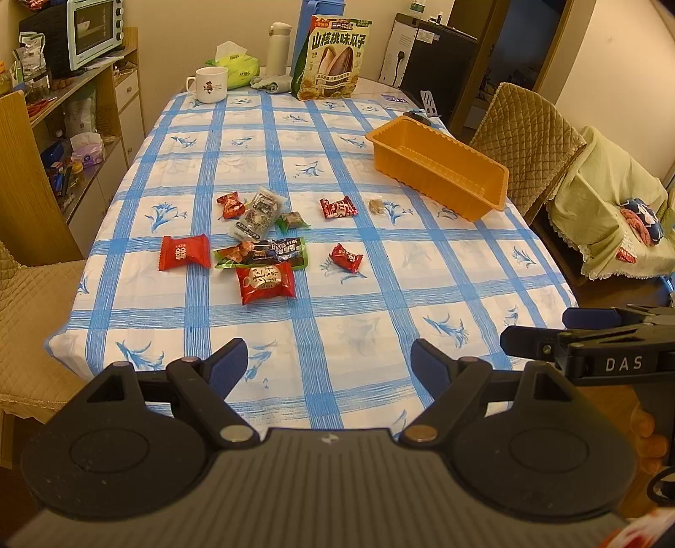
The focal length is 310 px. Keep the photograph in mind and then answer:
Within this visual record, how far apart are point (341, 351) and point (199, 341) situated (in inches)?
5.90

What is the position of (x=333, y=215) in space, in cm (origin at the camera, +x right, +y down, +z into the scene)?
(0.6, -7.4, 45.2)

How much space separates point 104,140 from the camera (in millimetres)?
998

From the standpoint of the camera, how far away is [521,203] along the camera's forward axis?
96.5 centimetres

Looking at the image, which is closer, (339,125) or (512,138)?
(339,125)

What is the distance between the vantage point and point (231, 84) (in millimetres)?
730

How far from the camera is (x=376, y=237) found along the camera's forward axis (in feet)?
1.47

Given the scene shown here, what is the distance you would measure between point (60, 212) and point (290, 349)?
2.923ft

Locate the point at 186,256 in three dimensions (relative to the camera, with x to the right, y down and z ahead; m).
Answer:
(-0.166, -0.012, 0.341)

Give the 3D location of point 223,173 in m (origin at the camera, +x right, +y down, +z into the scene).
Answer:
(-0.175, -0.155, 0.487)

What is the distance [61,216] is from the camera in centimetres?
69.3

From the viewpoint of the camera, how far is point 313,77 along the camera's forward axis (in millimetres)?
708

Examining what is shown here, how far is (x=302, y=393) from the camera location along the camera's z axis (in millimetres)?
287

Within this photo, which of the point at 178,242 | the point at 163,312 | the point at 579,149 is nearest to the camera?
the point at 163,312

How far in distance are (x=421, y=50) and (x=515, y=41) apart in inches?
134.43

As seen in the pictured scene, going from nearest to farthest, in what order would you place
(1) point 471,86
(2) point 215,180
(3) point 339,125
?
1. (2) point 215,180
2. (3) point 339,125
3. (1) point 471,86

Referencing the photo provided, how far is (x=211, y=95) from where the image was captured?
2.137ft

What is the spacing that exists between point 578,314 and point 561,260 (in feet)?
6.92

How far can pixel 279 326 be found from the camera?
0.33 meters

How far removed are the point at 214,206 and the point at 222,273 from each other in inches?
4.91

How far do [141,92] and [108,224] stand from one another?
1320mm

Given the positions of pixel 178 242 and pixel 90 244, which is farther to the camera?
pixel 90 244
